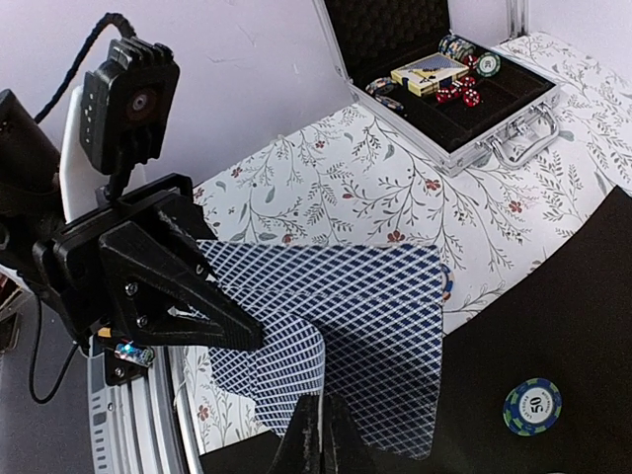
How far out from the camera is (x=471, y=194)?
12.40 inches

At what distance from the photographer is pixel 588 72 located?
1.144 feet

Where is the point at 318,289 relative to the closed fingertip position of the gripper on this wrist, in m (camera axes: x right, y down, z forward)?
(-0.001, -0.034, 0.016)

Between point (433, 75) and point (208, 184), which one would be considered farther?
point (208, 184)

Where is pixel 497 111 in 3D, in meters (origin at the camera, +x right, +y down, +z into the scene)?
(0.214, -0.148, 0.344)

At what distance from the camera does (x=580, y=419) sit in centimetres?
17.2

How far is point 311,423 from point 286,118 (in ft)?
1.629

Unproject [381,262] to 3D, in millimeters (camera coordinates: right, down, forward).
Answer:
(19, 8, 97)

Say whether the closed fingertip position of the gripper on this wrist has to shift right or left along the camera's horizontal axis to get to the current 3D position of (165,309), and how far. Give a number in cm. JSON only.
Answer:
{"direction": "left", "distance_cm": 7.8}

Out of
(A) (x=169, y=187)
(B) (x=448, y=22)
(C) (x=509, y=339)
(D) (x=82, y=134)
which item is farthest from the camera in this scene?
(B) (x=448, y=22)

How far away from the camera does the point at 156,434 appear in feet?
0.916

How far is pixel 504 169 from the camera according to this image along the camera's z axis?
1.039ft

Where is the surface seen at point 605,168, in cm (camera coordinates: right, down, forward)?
(31.6, -7.3, 26.9)

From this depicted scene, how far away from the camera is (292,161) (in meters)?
0.429

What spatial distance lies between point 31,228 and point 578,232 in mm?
430

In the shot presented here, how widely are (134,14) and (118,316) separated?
38.7 cm

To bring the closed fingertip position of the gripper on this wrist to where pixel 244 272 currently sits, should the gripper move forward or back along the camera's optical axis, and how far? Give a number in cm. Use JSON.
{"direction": "forward", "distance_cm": 2.6}

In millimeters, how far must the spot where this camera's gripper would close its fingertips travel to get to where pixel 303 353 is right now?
25

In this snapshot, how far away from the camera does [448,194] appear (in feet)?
1.064

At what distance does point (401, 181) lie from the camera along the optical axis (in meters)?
0.353

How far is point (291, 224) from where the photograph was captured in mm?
371

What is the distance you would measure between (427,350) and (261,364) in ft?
0.244

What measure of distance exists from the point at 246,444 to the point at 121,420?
17.7cm

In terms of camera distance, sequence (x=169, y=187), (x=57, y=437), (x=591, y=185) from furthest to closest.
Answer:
(x=57, y=437), (x=591, y=185), (x=169, y=187)

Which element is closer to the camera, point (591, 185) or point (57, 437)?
point (591, 185)

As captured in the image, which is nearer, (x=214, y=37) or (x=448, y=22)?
(x=214, y=37)
